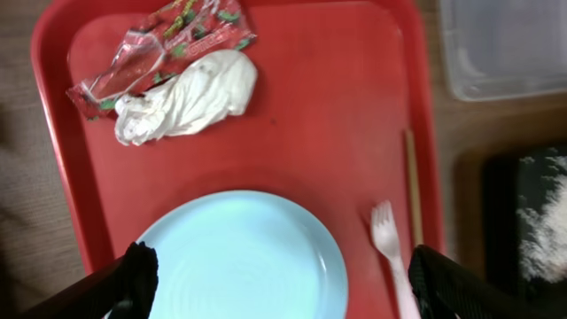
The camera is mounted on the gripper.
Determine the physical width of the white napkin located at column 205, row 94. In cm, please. To grasp the white napkin located at column 205, row 94, the gripper must open about 4.1cm.
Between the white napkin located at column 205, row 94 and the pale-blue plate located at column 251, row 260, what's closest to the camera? From the camera's viewpoint, the closer of the white napkin located at column 205, row 94 and the pale-blue plate located at column 251, row 260 is the white napkin.
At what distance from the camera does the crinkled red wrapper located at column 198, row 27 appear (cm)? From where the picture was taken, the crinkled red wrapper located at column 198, row 27 is about 20.9cm away.
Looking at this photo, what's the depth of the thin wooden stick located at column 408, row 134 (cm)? The range from the camera to the thin wooden stick located at column 408, row 134 is 27.4cm.
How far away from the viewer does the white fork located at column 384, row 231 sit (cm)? The camera is separated from the white fork located at column 384, row 231 by 26.9cm.
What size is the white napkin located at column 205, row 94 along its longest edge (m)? The estimated length of the white napkin located at column 205, row 94 is 0.105m.
